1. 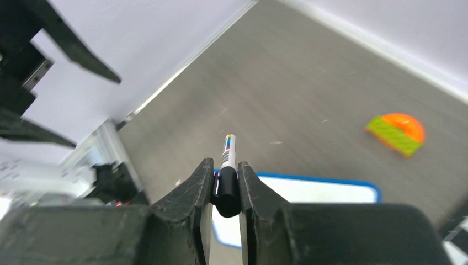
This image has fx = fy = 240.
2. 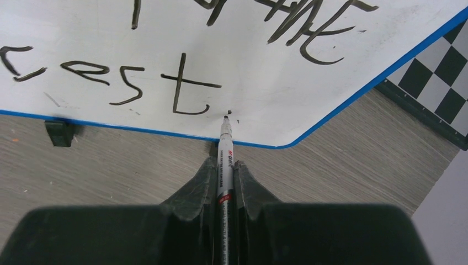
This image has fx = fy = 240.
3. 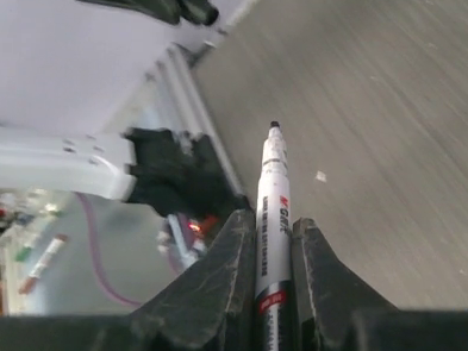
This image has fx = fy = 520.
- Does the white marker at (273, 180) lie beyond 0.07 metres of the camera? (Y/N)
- Y.
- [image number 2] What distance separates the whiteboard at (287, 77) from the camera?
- 0.150 metres.
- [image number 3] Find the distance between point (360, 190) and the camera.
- 0.547 metres.
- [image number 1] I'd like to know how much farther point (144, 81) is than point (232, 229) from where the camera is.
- 0.353 metres.
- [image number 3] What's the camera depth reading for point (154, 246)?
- 0.771 metres.
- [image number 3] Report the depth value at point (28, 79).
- 0.846 metres.
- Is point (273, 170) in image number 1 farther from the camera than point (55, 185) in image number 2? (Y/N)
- Y.
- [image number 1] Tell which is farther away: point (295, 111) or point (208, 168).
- Point (295, 111).
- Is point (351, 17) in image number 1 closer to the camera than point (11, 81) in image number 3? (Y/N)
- Y.
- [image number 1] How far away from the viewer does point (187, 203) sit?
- 0.081 metres.
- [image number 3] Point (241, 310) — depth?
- 0.090 metres.
